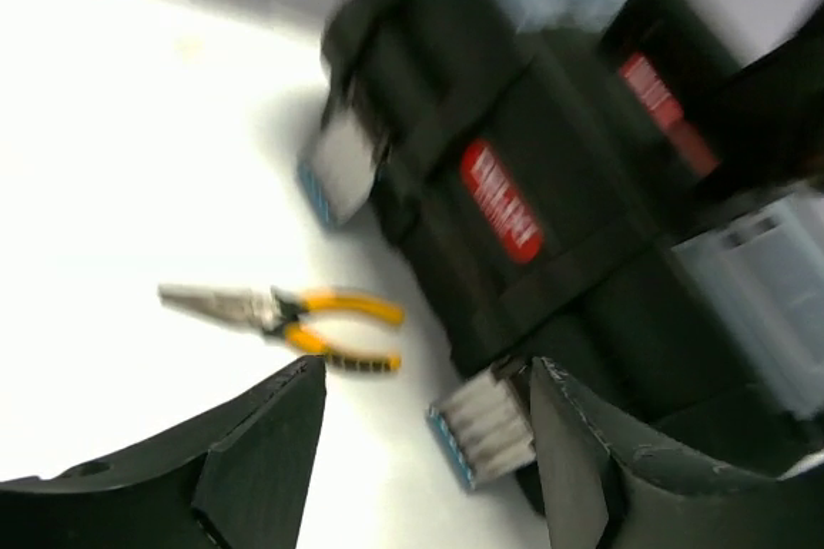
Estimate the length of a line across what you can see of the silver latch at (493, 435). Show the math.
Physical size ≈ 6.5 cm
Edge pixels: (467, 383), (511, 472)
Apparent size = √((511 - 467)² + (472 - 383)²) = 99 px
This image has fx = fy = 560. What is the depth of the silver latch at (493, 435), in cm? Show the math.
Distance = focal length · physical size / apparent size = 560 · 6.5 / 99 = 36.8 cm
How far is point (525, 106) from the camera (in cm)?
31.2
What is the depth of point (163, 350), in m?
0.34
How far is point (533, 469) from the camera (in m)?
0.40
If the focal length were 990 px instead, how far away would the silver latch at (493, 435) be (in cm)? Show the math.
Distance = focal length · physical size / apparent size = 990 · 6.5 / 99 = 65.0 cm
